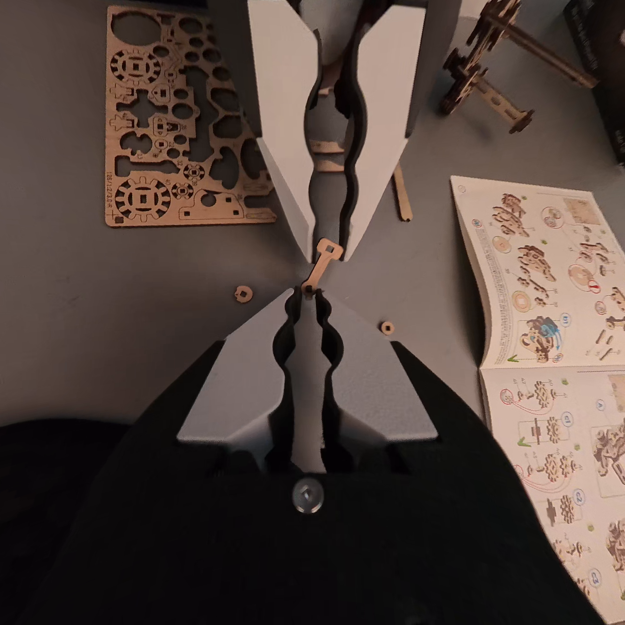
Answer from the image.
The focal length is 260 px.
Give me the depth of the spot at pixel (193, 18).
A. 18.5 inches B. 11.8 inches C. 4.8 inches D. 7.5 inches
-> D
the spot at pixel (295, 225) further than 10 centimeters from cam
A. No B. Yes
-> B
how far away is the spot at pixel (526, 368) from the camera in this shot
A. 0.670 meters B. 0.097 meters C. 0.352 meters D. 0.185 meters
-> D
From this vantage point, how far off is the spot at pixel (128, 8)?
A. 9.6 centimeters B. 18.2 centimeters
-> B
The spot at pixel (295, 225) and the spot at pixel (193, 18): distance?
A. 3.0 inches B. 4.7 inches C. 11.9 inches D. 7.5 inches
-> D
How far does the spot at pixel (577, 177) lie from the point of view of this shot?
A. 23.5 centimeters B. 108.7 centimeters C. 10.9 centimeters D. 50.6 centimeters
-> A
